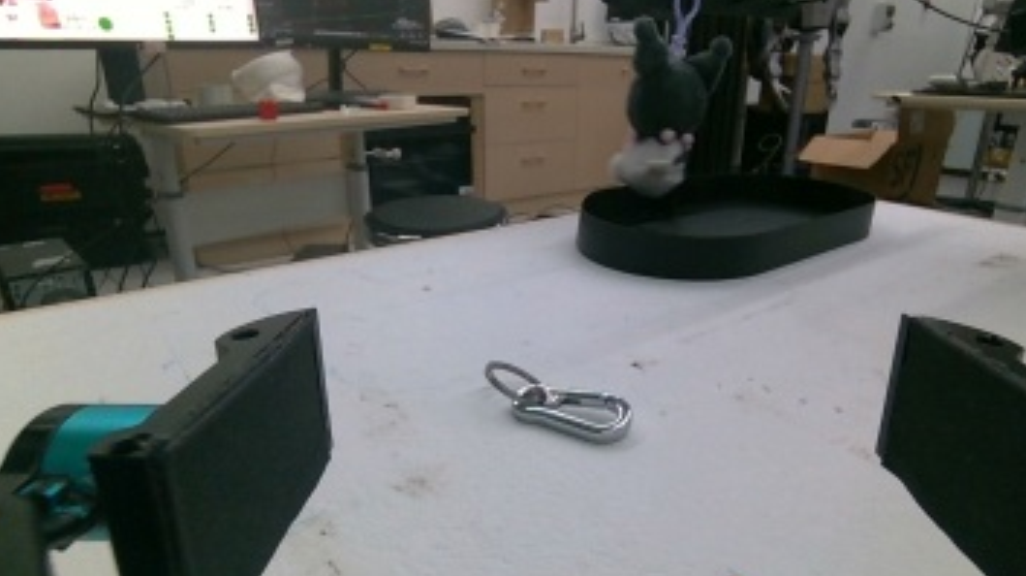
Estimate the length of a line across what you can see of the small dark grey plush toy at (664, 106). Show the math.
Real size ≈ 10.9 cm
Edge pixels: (642, 194), (678, 56)
Apparent size = √((678 − 642)² + (194 − 56)²) = 143 px
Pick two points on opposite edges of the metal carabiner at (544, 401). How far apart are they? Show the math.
Real size ≈ 5.9 cm
Edge pixels: (495, 386), (629, 427)
Apparent size = √((629 − 495)² + (427 − 386)²) = 140 px
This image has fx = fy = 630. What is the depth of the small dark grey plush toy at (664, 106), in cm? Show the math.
Depth = focal length × real size ÷ apparent size = 630 × 10.9 ÷ 143 = 48.0 cm
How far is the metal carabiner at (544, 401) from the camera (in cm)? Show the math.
Depth = focal length × real size ÷ apparent size = 630 × 5.9 ÷ 140 = 26.6 cm
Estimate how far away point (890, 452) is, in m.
0.09
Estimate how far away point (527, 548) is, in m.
0.19
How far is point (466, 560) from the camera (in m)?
0.18
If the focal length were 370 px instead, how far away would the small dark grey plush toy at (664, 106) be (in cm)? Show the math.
Depth = focal length × real size ÷ apparent size = 370 × 10.9 ÷ 143 = 28.2 cm
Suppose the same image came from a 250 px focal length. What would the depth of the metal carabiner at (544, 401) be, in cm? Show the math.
Depth = focal length × real size ÷ apparent size = 250 × 5.9 ÷ 140 = 10.5 cm
